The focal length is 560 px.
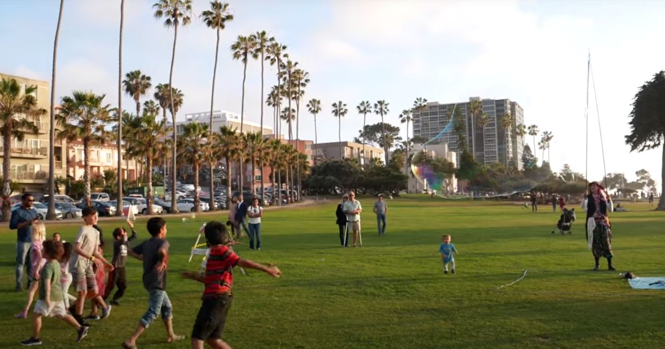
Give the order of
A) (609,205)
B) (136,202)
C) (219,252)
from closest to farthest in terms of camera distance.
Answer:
1. (219,252)
2. (609,205)
3. (136,202)

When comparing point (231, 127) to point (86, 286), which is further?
point (231, 127)

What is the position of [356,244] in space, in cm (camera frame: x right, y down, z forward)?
(83, 243, 1931)

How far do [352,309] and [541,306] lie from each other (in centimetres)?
303

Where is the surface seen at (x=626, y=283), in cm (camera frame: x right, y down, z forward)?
(573, 212, 1087)

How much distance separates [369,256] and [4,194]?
32.3 metres

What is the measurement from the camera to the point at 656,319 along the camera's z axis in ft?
26.0

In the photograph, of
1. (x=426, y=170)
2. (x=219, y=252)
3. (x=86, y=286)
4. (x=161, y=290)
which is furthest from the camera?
(x=426, y=170)

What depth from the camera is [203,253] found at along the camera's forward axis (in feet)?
47.0

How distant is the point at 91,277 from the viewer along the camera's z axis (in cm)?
832

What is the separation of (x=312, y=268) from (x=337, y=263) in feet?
3.29

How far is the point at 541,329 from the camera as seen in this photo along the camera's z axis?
7551 mm

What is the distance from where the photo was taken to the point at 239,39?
6738cm

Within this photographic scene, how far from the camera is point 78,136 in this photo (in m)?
44.1

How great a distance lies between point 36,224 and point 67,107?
1421 inches

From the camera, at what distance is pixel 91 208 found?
325 inches

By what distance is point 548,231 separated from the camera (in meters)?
25.8

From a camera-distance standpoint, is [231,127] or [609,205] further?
[231,127]

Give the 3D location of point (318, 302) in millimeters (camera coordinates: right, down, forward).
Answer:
(-242, 2187, 9555)

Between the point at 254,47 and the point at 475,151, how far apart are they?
36303 millimetres

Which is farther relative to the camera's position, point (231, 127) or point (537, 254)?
point (231, 127)

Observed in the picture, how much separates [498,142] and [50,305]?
42.4m

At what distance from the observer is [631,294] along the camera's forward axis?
32.0 ft
